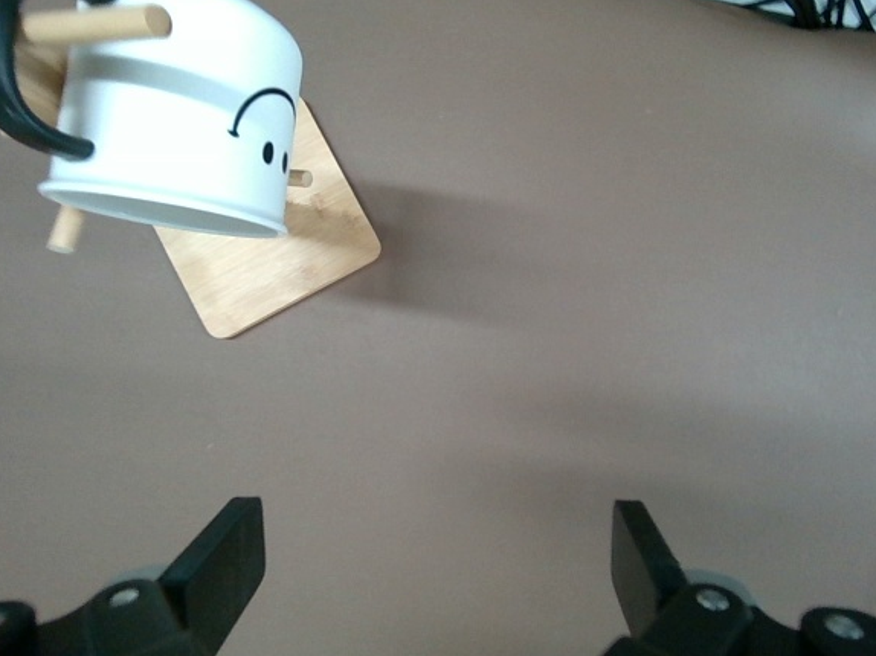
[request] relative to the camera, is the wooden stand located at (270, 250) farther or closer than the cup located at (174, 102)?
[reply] farther
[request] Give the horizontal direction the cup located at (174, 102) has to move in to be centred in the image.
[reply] right
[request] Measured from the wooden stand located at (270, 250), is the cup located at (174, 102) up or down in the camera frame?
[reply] up
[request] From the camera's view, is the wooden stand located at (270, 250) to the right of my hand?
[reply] No.
